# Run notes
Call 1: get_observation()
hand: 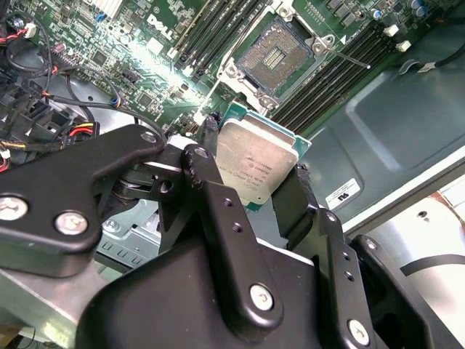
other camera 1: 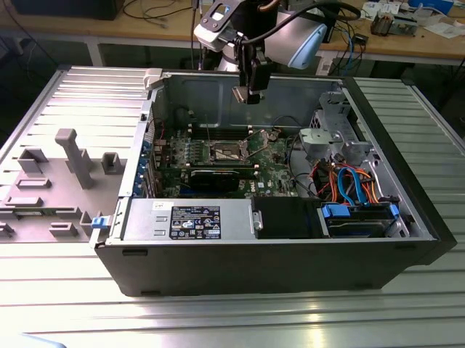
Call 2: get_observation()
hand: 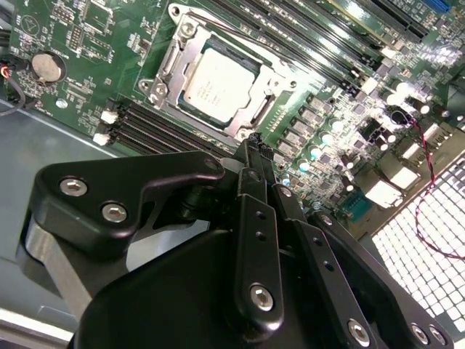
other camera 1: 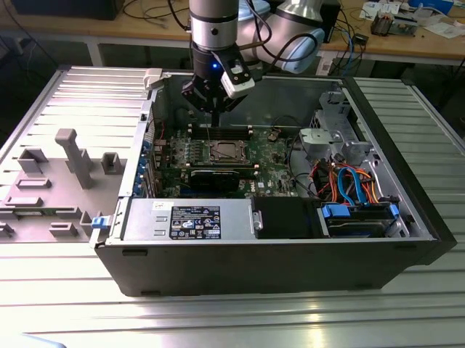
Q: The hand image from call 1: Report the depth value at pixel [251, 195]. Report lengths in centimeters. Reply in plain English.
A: About 15.9 cm from the camera.
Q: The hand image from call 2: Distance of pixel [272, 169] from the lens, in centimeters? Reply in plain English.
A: 14.2 cm, roughly.
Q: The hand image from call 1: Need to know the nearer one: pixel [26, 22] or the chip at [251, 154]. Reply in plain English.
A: Going with the chip at [251, 154].
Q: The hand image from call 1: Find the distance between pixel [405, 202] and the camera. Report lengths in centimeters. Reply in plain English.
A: Depth: 19.0 cm.
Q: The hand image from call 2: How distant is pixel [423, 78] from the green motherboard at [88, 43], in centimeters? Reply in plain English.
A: approx 24.0 cm
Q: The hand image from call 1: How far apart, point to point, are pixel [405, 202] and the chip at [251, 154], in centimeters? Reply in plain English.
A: Just about 11.8 cm.
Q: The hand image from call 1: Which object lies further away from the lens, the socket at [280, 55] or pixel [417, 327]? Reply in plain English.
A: The socket at [280, 55], I'd say.
